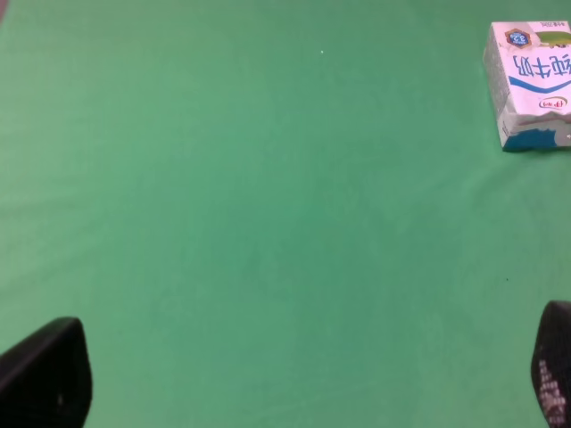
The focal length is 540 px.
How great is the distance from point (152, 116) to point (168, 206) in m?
0.10

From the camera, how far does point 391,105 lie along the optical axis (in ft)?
1.58

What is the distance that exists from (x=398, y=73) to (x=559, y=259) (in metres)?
0.22

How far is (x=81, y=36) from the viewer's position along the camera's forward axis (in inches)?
21.13

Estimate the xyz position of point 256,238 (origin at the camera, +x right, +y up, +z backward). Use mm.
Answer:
(-21, -21, -409)

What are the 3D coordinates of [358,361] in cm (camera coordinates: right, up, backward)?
(4.8, -9.9, -35.7)

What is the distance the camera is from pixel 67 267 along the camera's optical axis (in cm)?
39.8

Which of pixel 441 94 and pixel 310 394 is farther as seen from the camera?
pixel 441 94

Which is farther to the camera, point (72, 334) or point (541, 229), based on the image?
point (541, 229)

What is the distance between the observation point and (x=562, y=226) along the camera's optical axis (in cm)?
41.2

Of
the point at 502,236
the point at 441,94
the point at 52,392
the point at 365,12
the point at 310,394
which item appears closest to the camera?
the point at 52,392

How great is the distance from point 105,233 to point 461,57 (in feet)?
1.17

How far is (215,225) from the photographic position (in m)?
0.42

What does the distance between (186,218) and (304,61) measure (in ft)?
0.65

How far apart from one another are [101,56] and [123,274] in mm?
238

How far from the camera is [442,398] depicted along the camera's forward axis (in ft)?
1.13

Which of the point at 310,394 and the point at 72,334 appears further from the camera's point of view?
the point at 310,394

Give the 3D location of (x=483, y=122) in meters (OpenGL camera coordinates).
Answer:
(0.171, 0.076, -0.470)

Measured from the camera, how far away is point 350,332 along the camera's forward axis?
368 millimetres

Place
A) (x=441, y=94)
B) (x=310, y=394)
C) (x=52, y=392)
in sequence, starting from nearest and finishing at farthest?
(x=52, y=392), (x=310, y=394), (x=441, y=94)

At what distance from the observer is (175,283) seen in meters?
0.39

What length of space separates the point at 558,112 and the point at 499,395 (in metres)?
0.22

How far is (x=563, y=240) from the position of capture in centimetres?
40.6
